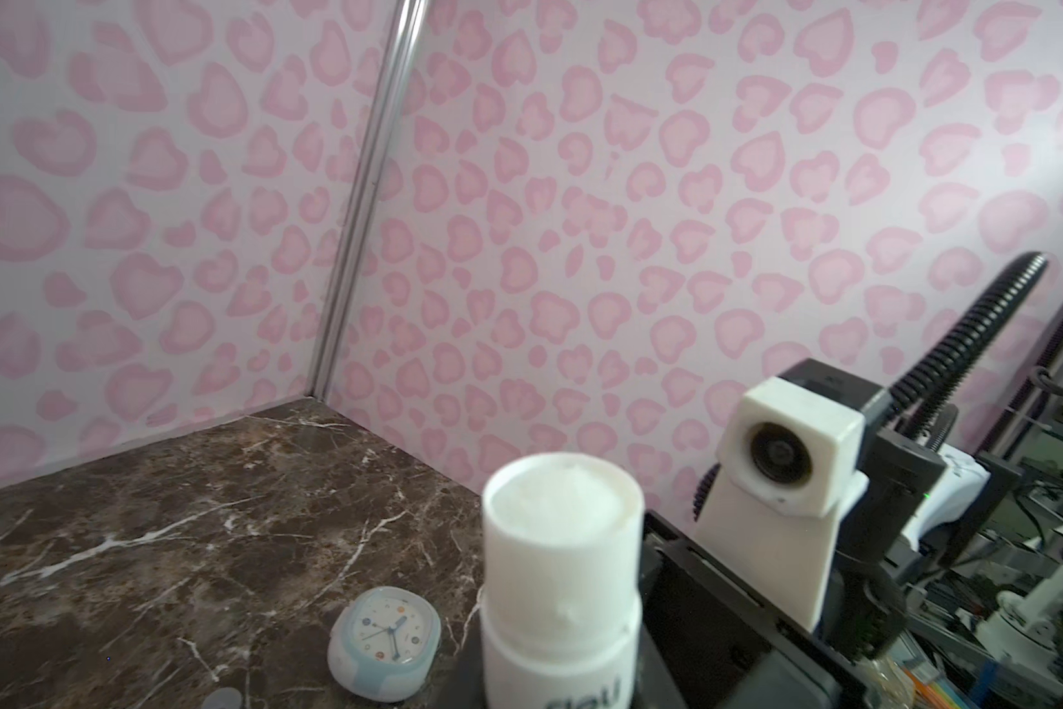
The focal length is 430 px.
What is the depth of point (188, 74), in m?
0.469
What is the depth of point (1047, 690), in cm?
91.2
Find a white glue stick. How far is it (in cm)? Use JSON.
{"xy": [556, 633], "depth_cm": 5.7}
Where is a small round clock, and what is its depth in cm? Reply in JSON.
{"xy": [384, 633], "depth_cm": 42.9}
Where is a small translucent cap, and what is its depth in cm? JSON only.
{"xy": [221, 706], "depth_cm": 33.9}
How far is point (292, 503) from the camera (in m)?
0.564
